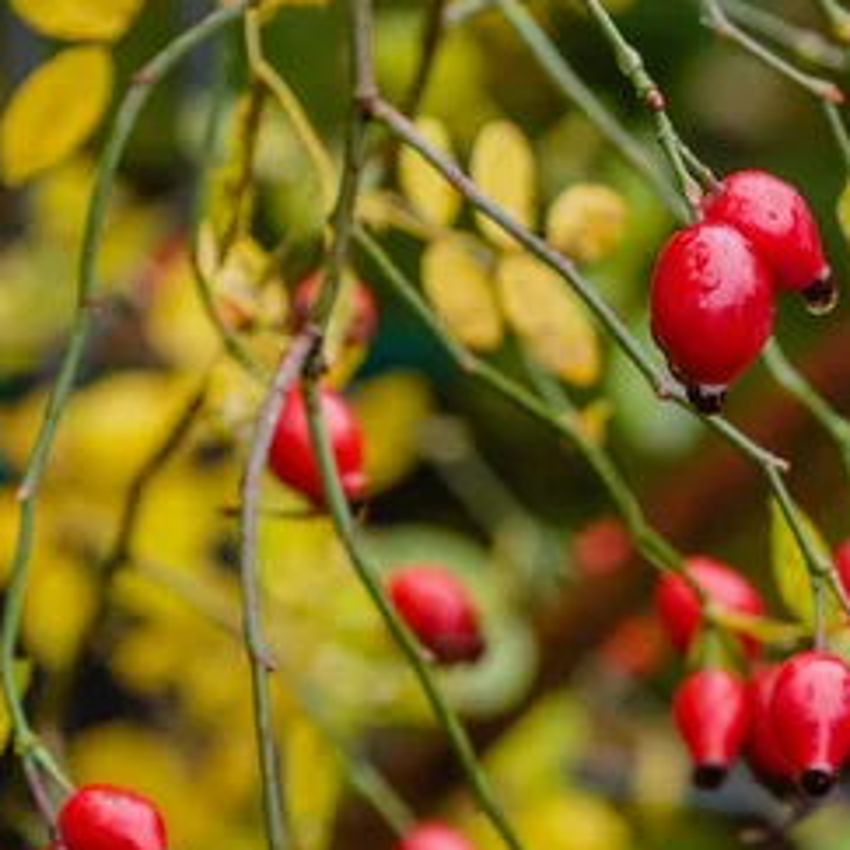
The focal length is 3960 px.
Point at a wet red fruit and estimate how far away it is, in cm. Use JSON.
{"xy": [711, 309], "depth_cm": 40.3}
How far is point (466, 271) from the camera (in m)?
0.551
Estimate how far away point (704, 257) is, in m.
0.403
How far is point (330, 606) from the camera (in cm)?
67.3
